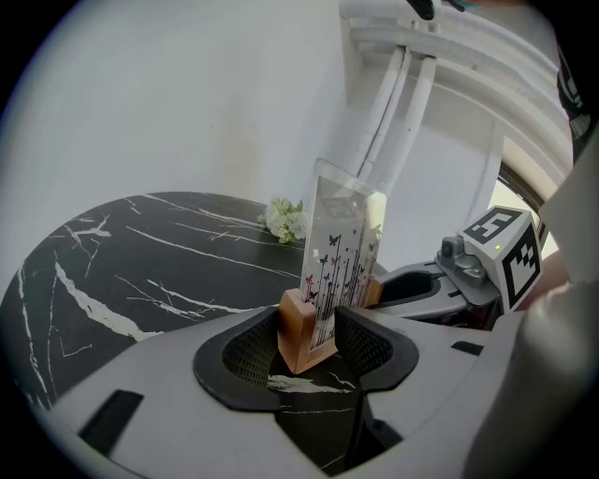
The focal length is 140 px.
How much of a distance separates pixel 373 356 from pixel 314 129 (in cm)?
90.9

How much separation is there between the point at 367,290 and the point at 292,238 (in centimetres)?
20.6

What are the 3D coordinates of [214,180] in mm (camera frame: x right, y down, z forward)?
(-306, -209, 436)

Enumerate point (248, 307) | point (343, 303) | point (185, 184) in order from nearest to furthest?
point (343, 303)
point (248, 307)
point (185, 184)

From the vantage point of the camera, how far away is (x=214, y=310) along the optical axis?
4.83 inches

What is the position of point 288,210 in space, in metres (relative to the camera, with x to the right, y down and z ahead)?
(-0.027, -0.062, 0.311)

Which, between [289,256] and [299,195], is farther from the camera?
[299,195]

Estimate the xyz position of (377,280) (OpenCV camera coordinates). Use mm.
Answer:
(83, 45, 138)

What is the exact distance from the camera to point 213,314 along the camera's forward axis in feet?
0.39

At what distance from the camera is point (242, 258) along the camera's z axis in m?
0.22

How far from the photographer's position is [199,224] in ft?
0.82

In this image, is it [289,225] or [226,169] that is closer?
[289,225]

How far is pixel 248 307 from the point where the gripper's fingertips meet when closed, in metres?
0.08

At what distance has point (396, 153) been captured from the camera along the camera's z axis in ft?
1.73

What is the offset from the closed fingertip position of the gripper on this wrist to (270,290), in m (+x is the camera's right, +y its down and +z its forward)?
(-0.048, 0.016, 0.070)

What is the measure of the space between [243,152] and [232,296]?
1.722 ft

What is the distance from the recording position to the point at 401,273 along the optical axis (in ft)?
0.46

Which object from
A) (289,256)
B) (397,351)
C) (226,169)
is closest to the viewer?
(397,351)

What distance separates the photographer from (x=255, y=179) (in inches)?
22.41

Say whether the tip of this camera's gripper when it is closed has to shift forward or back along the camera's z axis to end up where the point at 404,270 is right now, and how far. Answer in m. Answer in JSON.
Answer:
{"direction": "forward", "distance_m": 0.032}

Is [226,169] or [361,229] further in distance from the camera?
[226,169]

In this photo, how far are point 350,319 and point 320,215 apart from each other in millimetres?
74

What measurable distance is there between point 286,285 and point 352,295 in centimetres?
10.7

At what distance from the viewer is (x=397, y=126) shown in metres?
0.50

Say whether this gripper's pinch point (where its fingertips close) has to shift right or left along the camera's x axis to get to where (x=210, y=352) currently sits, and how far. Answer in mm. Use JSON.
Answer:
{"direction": "left", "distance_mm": 48}

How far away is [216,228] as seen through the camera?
26.2 cm

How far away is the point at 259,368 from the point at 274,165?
27.14 inches
